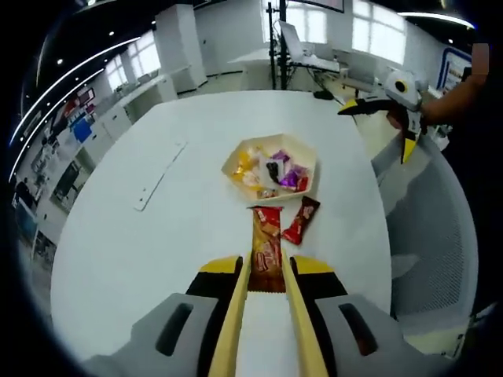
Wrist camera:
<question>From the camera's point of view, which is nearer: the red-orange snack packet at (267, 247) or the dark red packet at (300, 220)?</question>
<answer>It looks like the red-orange snack packet is nearer.</answer>
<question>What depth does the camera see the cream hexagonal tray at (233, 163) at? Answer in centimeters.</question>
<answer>Roughly 39.1 centimeters.</answer>
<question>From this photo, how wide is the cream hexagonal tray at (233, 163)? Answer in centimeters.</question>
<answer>It's about 21.1 centimeters across.</answer>
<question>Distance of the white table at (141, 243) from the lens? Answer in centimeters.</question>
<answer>I'd estimate 29.0 centimeters.</answer>
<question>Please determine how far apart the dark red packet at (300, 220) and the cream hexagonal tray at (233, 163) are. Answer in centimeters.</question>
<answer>Just about 20.5 centimeters.</answer>
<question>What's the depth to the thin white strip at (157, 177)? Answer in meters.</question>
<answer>The camera is 0.420 meters from the thin white strip at (157, 177).</answer>
